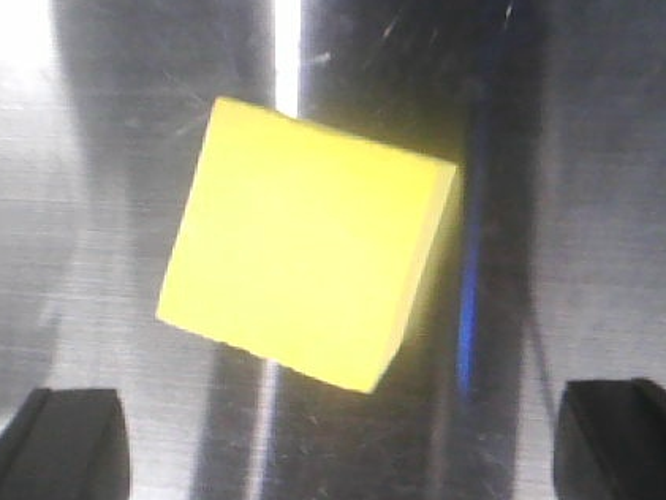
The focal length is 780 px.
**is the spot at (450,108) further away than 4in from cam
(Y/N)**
Y.

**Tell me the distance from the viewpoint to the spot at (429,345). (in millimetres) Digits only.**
247

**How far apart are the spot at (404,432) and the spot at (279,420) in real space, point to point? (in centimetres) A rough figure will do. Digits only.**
4

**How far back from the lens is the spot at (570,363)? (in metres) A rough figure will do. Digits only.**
0.24

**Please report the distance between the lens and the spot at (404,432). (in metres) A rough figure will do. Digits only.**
0.25

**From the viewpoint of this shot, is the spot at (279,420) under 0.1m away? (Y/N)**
N.

